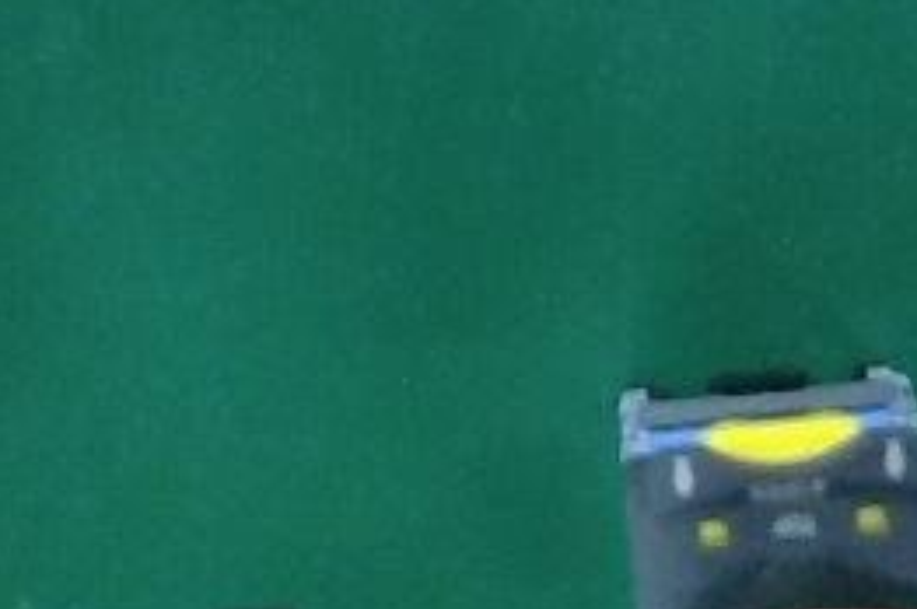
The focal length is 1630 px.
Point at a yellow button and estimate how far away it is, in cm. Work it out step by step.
Pixel: (789, 439)
Opposite edges: (712, 448), (858, 431)
Size in pixels = sqrt((858 - 712)^2 + (448 - 431)^2) = 147 px
True size: about 1.5 cm
Distance from the camera = focal length * true size / size in pixels = 1630 * 1.5 / 147 = 16.6 cm
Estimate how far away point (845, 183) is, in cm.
17.2
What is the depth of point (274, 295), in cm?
17.2
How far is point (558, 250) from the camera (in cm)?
17.3
